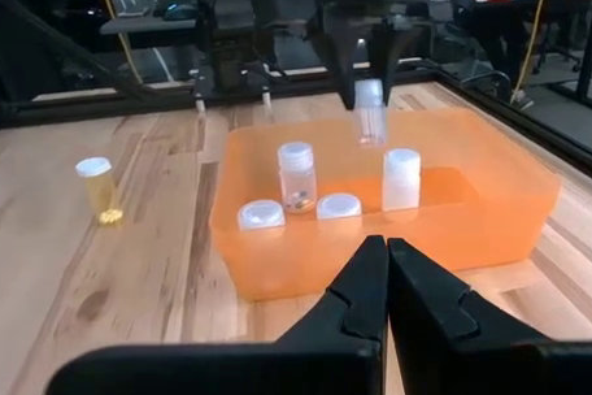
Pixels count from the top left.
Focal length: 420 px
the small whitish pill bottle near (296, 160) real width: 3.0 cm
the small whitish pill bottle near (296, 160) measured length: 6.7 cm
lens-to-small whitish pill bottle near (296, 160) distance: 36.6 cm
